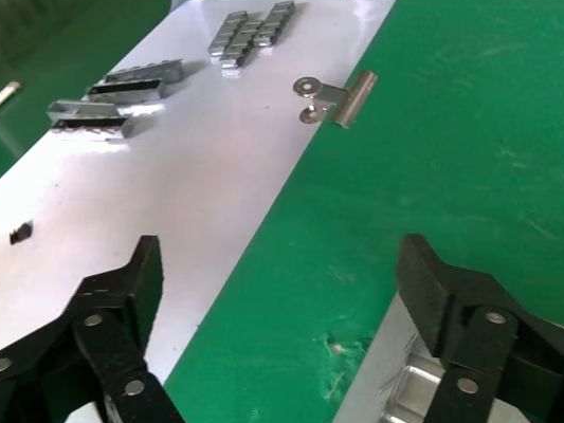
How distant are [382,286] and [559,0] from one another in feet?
1.165

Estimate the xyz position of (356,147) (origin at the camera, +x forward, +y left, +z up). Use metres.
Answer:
(0.359, -0.056, 0.049)

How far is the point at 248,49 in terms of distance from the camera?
27.96 inches

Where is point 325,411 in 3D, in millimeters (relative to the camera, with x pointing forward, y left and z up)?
(233, -22, -102)

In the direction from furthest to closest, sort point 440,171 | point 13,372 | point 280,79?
point 280,79 → point 440,171 → point 13,372

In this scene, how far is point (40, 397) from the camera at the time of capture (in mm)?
99

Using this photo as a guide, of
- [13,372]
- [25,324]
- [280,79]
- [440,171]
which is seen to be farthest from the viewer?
[280,79]

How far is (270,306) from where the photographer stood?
0.279 meters

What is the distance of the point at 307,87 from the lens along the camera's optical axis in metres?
0.416

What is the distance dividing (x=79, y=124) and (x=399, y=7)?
0.481 m

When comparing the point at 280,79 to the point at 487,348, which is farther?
the point at 280,79

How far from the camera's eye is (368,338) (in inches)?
10.09

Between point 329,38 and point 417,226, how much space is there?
478mm

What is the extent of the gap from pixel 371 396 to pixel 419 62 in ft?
0.990

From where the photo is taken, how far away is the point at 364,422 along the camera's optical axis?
0.735 ft

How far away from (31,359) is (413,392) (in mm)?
189

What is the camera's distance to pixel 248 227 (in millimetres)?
490

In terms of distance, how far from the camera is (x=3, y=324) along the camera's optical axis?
480 mm

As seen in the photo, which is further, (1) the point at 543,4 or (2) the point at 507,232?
(1) the point at 543,4

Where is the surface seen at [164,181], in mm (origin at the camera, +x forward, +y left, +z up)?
(568, 147, 38)

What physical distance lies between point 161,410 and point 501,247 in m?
0.251

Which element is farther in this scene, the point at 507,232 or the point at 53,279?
the point at 53,279

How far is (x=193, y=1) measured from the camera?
889 mm
